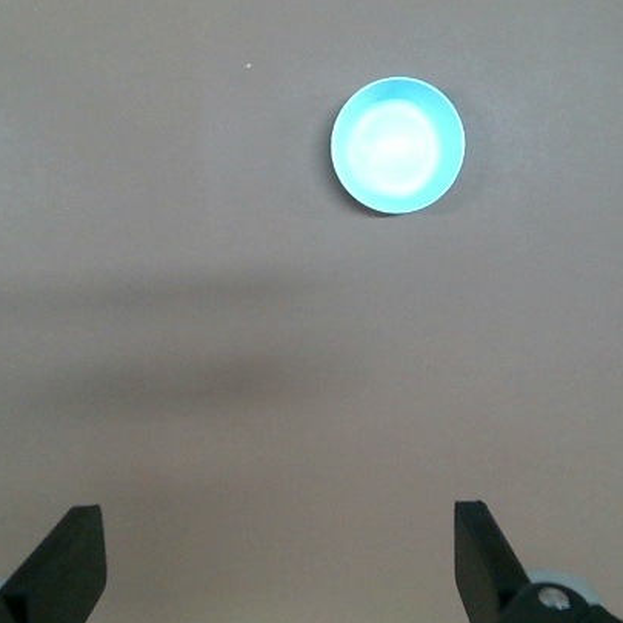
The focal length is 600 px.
Side to side, the width of the blue bowl is about 124 millimetres.
Measured from the camera, the blue bowl is 570 millimetres away.
